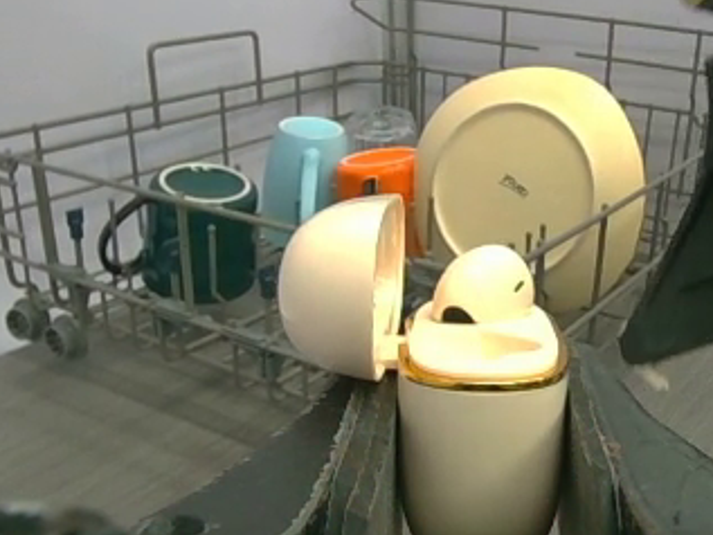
The range from the camera to the small cream rounded charging case near (482, 461) is 11.4 cm.
From where the picture was taken, the dark green mug near (203, 232) is about 68.1 cm away.
The depth of the tiny white plastic earbud near (482, 288) is 12.9 cm.
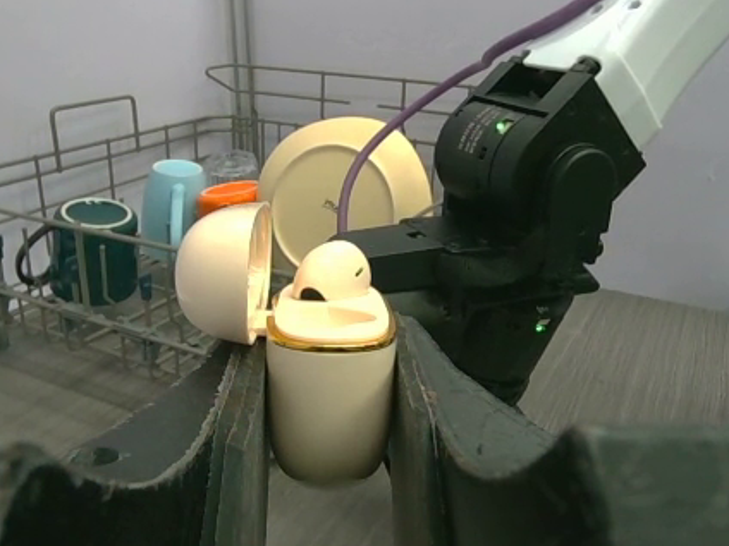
The range from the camera to pixel (208, 150) is 100.2 cm.
From where the picture was taken, pixel (726, 400) is about 58.5 cm away.
The depth of the charging case near (332, 406) is 11.6 cm.
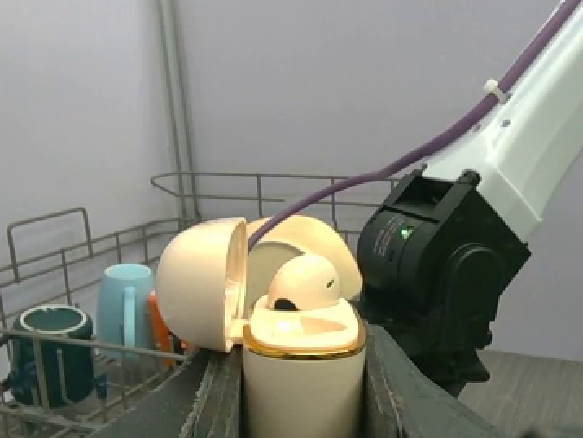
The range from the camera to the earbud near (310, 284) is 13.0 cm.
From where the picture was taken, the open case near (303, 427) is about 10.5 cm away.
The depth of pixel (256, 389) is 10.7 cm.
